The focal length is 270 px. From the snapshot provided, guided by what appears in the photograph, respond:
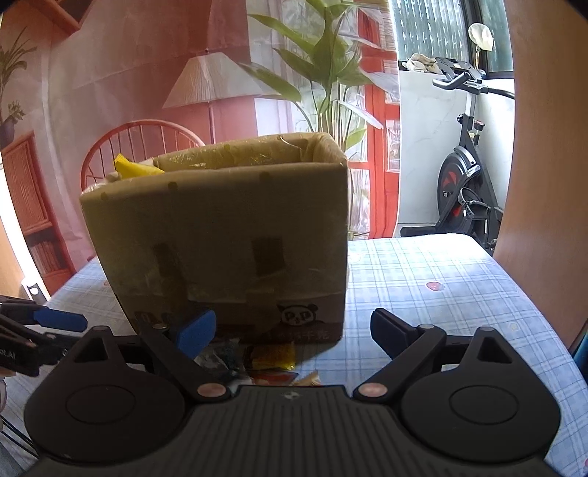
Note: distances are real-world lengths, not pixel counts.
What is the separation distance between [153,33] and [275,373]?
2.415 ft

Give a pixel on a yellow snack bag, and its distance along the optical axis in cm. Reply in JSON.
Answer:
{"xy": [134, 169], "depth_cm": 29.5}

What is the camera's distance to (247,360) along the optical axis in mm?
295

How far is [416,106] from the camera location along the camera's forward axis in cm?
134.7

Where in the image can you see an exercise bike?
[466,183]

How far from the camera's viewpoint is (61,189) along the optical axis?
0.564 m

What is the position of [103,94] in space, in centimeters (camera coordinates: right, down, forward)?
(-46.6, -37.3, 48.8)

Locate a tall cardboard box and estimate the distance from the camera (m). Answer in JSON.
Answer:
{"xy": [228, 235], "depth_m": 0.249}

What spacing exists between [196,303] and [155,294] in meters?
0.054

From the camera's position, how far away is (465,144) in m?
1.057

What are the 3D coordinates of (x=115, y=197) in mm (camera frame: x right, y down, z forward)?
(-178, -48, 235)

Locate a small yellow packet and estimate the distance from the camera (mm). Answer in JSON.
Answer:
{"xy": [273, 356], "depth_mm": 292}

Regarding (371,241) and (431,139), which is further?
(431,139)

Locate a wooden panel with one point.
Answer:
(544,146)

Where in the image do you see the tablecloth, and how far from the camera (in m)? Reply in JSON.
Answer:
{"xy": [422, 286], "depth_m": 0.385}

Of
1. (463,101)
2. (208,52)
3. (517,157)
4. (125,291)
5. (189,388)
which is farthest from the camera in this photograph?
(463,101)

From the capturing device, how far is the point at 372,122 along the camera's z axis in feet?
2.093

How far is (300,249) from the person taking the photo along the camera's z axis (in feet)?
0.829

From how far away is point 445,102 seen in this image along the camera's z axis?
4.236 ft

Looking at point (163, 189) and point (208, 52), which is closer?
point (163, 189)

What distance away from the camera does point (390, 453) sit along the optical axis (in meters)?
0.036

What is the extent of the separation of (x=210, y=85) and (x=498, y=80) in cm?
145.2

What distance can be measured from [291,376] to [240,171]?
0.213 metres
